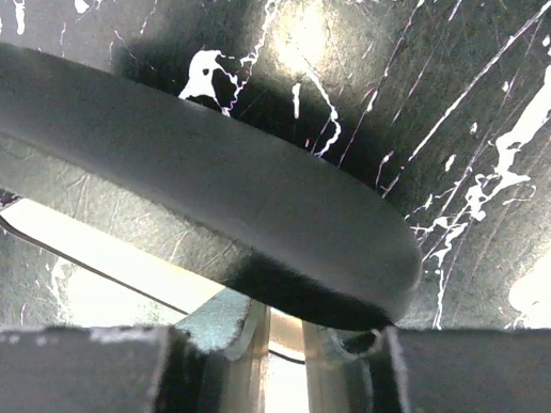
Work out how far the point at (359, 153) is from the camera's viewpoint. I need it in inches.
It's 5.3 in away.
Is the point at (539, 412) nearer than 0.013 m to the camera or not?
no
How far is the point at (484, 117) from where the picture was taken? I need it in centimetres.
Its depth is about 11.7 cm.
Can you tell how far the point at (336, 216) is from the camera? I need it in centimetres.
Roughly 8.4 cm.
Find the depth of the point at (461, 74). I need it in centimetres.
Roughly 11.5 cm from the viewpoint.
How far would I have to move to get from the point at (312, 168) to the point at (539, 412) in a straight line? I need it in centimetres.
About 7.0 cm, straight-line.
